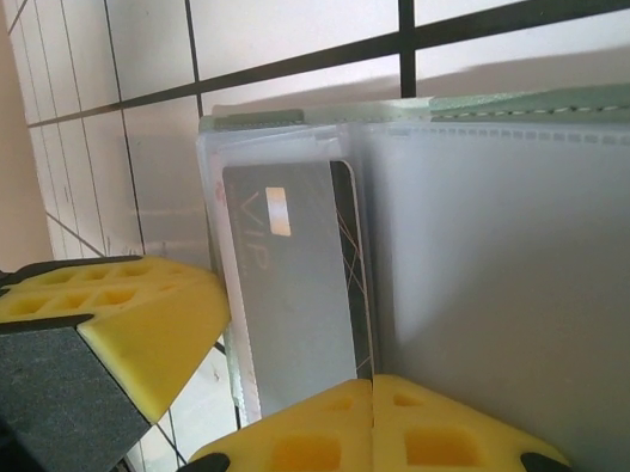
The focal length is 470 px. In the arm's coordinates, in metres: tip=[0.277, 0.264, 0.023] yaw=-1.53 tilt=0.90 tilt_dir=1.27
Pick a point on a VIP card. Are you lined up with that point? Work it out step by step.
VIP card: pixel (287, 284)
Spot straight below the gripper: (400, 391)
Offset right in the picture ≈ -0.032 m
Offset up in the picture ≈ 0.017 m
Picture right, in the arm's axes = (cos(yaw), sin(yaw)) = (cos(-1.53), sin(-1.53)) = (0.041, -0.999)
Picture up, in the arm's axes = (-sin(yaw), cos(yaw)) = (0.999, 0.041)
Move = offset right · picture right + offset up · picture up = -0.032 · (0.041, -0.999) + 0.017 · (0.999, 0.041) = (0.016, 0.033) m
Goal = tip + move = (0.277, 0.264) + (0.016, 0.033) = (0.293, 0.297) m
Distance to move = √(0.016² + 0.033²) = 0.037 m
Lined up (within 0.02 m)? 0.037 ≥ 0.02, so no
